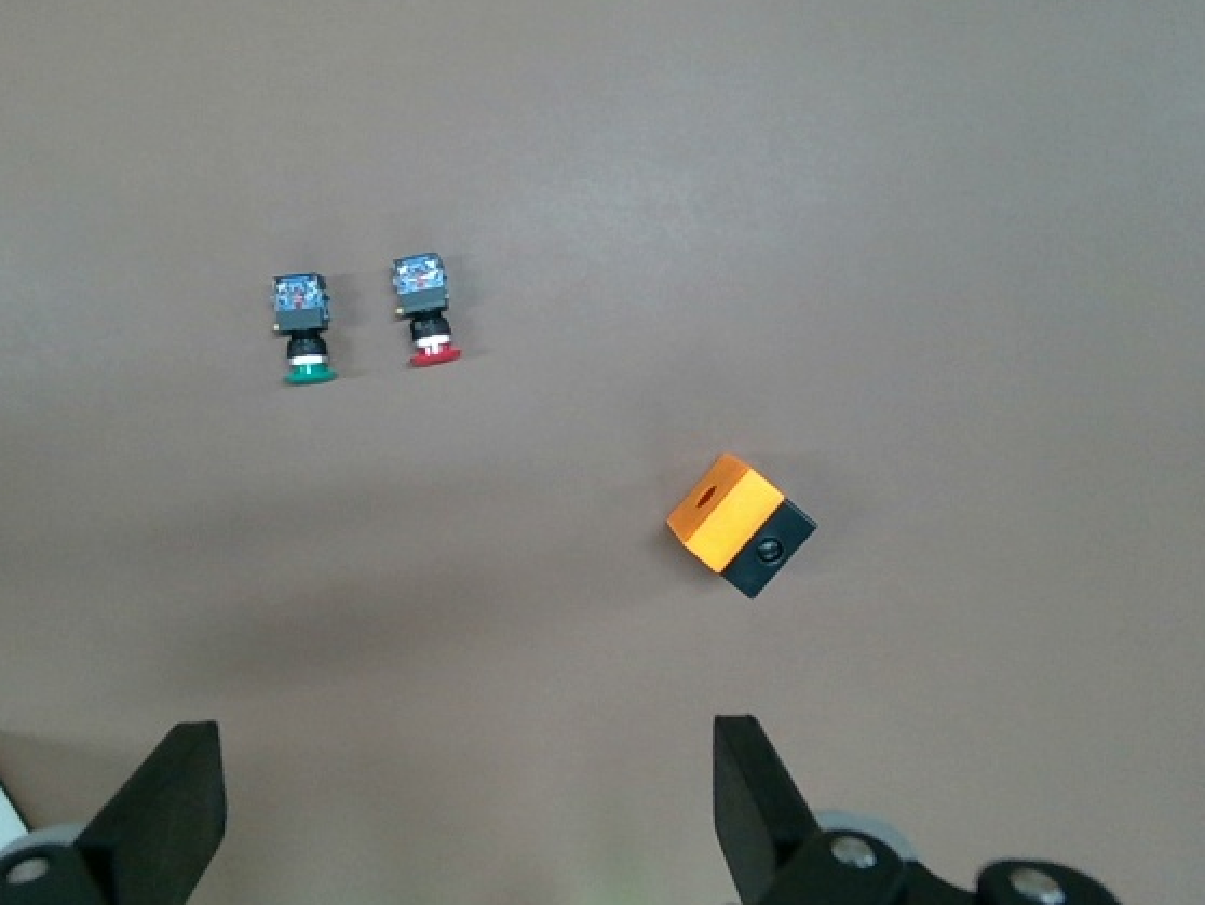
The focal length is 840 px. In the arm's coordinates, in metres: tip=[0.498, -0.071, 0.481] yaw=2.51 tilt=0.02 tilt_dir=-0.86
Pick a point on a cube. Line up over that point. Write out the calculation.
Cube: pixel (737, 521)
Going straight down, the gripper lands at: (513, 435)
Error right in the picture ≈ 0.157 m
Error up in the picture ≈ -0.052 m
Picture right, in the arm's axes = (cos(yaw), sin(yaw)) = (cos(2.51), sin(2.51)) = (-0.807, 0.590)
Picture up, in the arm's axes = (-sin(yaw), cos(yaw)) = (-0.590, -0.807)
Move = error right · picture right + error up · picture up = 0.157 · (-0.807, 0.590) + (-0.052) · (-0.590, -0.807) = (-0.096, 0.135) m
New position = tip + move = (0.498, -0.071) + (-0.096, 0.135) = (0.402, 0.064) m
Distance to move = √((-0.096)² + 0.135²) = 0.166 m
Already lined up (within 0.02 m)? 0.166 ≥ 0.02, so no
